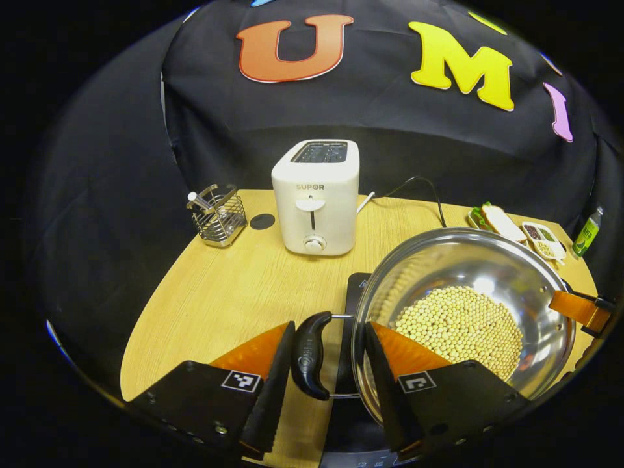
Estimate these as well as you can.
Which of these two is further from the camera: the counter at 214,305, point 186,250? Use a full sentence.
In this photo, of the counter at 214,305 and point 186,250, the more distant one is point 186,250.
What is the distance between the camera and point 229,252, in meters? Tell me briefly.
In camera coordinates, point 229,252 has a depth of 0.347 m.
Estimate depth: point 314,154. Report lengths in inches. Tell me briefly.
The distance between the lens and point 314,154 is 13.0 in.
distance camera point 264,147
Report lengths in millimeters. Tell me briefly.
The z-distance from the camera to point 264,147 is 496 mm.
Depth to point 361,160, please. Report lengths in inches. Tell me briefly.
The camera is separated from point 361,160 by 19.0 in.
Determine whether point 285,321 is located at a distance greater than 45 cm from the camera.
No
